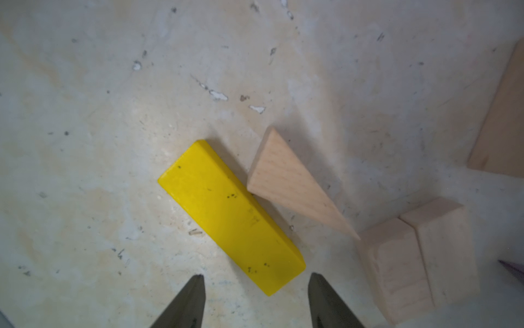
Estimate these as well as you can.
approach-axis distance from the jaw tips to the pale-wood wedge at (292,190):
0.2 inches
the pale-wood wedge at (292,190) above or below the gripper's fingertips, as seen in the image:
above
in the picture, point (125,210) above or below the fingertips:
above
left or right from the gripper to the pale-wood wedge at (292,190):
right
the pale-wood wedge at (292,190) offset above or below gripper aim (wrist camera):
1.7 inches up
